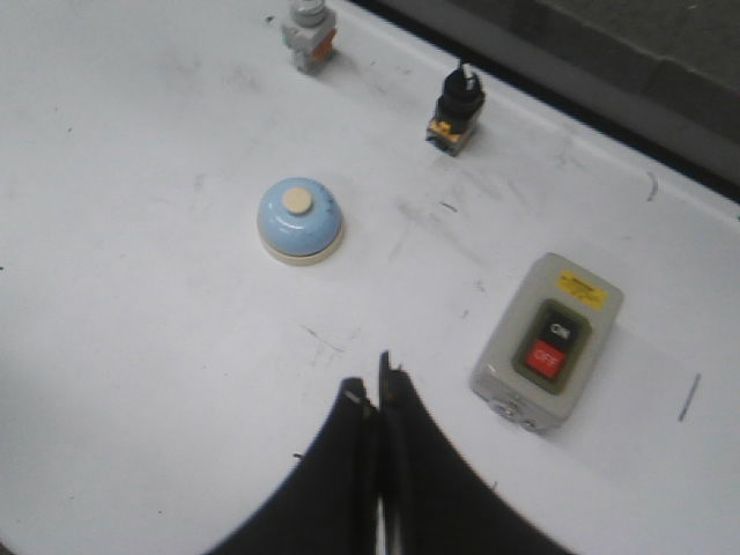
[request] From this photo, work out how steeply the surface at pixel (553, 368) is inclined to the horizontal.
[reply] 4°
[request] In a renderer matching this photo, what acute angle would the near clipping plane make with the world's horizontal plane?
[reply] 22°
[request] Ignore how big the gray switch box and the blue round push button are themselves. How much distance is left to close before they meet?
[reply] 12.3 cm
